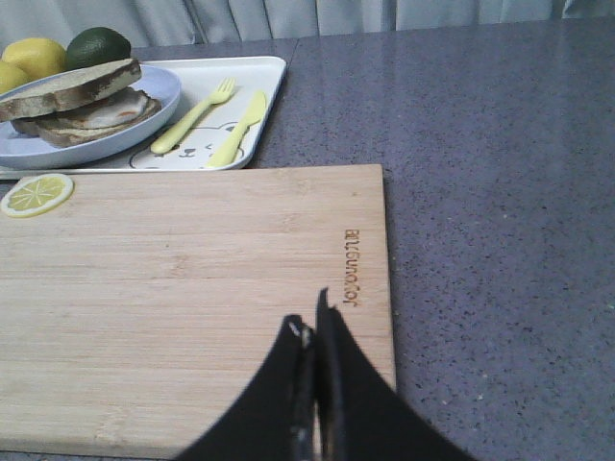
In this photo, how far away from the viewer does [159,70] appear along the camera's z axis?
575mm

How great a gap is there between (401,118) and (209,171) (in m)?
0.206

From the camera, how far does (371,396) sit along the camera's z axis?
0.077 m

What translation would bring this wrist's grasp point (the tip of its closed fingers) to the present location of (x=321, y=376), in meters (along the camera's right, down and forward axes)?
(0.000, -0.002, -0.025)

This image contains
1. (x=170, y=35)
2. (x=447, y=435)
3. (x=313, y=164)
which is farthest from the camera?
(x=170, y=35)

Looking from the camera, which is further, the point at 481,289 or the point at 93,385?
the point at 481,289

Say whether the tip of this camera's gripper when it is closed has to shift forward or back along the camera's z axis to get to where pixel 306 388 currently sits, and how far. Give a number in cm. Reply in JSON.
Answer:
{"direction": "back", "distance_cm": 3.4}

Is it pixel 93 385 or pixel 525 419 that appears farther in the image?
pixel 93 385

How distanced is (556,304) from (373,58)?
0.427 m

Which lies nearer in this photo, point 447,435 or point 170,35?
point 447,435

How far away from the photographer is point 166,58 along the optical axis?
70.8 centimetres

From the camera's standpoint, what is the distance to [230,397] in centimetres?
24.8

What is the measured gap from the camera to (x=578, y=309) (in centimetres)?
28.6

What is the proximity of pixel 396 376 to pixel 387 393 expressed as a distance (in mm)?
198

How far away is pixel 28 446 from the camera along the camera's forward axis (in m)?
0.244

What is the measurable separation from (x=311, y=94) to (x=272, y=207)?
0.235 meters

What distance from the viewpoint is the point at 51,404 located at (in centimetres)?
25.6

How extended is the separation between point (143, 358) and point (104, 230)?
0.135 metres

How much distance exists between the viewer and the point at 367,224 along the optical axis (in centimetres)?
34.0

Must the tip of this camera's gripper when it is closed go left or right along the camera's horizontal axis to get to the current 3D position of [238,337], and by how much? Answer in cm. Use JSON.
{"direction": "left", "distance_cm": 4.1}

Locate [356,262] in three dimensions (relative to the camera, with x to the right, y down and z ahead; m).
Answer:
(0.034, 0.029, 0.312)

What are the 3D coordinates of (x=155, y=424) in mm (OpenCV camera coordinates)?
(-75, 103, 241)

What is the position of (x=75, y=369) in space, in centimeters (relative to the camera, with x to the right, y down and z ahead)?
(-13.0, 8.5, 27.1)

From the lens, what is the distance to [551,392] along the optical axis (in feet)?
0.814

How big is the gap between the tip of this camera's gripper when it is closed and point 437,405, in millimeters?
162

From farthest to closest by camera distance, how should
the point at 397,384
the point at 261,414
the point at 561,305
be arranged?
the point at 561,305 → the point at 397,384 → the point at 261,414

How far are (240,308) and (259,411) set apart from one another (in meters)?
0.222
